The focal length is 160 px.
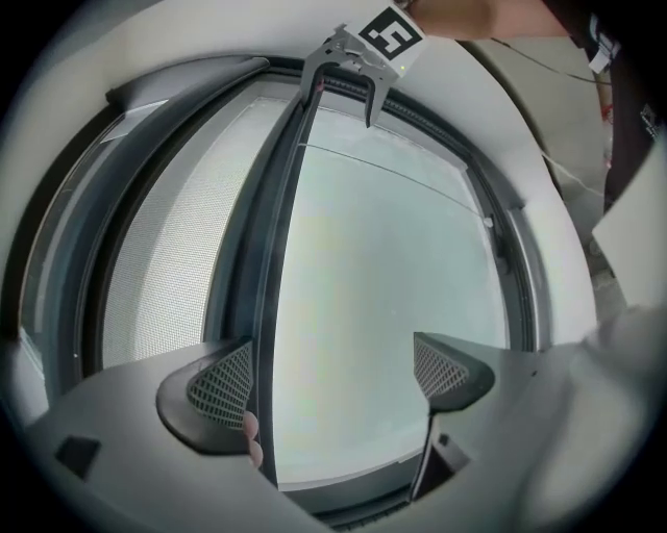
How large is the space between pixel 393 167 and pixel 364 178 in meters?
0.113

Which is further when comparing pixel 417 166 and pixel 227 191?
pixel 417 166

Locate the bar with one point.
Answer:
(282, 240)

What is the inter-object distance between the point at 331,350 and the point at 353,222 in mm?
170

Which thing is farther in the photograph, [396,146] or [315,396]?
[396,146]

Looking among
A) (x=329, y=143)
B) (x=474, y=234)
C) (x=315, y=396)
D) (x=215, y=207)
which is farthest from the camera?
(x=474, y=234)

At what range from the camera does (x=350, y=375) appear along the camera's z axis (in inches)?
6.04

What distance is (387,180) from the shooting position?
11.15 inches

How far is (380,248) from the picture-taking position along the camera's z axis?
22.2 cm

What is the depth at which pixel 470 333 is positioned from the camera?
23.3 centimetres

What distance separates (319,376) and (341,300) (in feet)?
0.284

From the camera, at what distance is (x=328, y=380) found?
14.5 cm

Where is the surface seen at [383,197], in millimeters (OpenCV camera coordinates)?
(87, -122, 262)

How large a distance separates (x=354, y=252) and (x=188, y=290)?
20.0 cm

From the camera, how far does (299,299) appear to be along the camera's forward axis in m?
0.164

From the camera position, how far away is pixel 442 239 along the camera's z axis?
0.925 ft

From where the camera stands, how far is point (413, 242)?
0.249 meters

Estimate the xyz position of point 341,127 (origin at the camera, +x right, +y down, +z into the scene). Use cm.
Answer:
(1.7, -33.2, 30.6)
